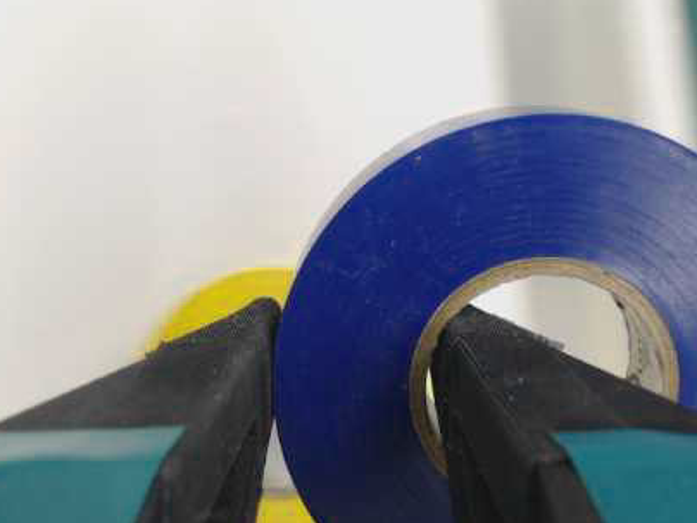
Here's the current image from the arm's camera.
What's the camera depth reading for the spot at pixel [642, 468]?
It's about 8.4 cm away.
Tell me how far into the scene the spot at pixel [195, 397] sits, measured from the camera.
I'd say 10.4 cm.
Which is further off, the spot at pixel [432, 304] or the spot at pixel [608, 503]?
The spot at pixel [432, 304], I'd say.
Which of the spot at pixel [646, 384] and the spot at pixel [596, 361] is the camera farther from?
The spot at pixel [596, 361] is further.
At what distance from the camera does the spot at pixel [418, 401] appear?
13.6 cm or so.
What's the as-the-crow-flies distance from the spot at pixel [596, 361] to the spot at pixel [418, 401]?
About 14.1 cm, straight-line.
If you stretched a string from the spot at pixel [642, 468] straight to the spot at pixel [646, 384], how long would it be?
The distance is about 5.9 cm.
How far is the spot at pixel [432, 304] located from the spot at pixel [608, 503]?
I get 5.5 cm.
